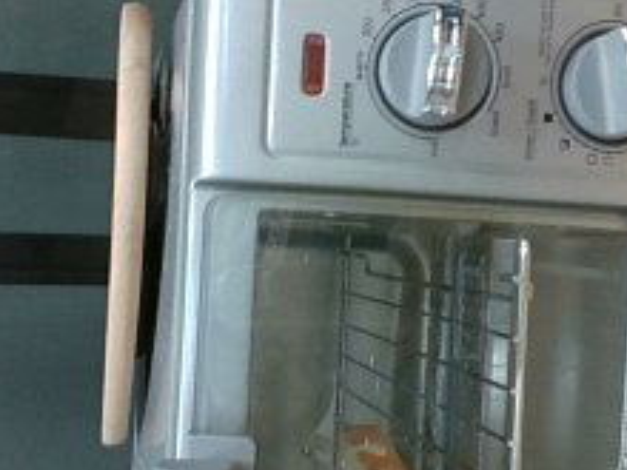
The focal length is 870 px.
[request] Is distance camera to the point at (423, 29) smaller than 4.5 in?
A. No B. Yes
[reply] A
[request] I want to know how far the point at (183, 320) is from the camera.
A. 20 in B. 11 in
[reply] B
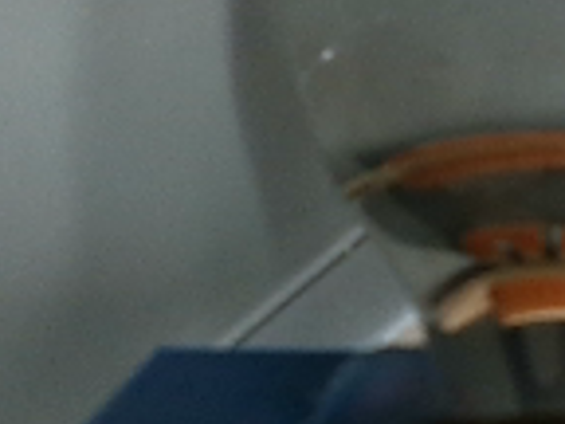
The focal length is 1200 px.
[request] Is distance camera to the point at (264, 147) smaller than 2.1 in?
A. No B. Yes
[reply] A
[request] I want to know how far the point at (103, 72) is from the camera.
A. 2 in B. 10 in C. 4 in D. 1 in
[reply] C
